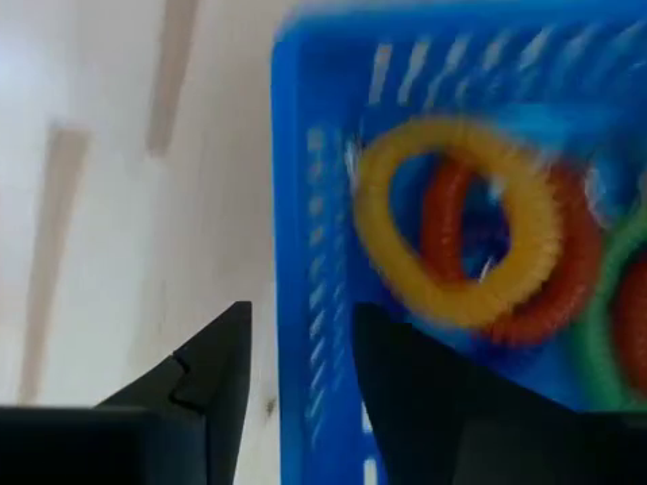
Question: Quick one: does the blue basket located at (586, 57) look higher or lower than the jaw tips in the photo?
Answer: In the photo, the blue basket located at (586, 57) appears higher than the jaw tips.

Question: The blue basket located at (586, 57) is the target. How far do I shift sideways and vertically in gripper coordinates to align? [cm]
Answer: Shift 6.0 centimetres to the right and 6.0 centimetres up.

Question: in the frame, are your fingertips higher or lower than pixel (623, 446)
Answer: The fingertips are higher in the frame.

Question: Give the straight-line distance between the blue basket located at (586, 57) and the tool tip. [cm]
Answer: Something like 8.5 centimetres.

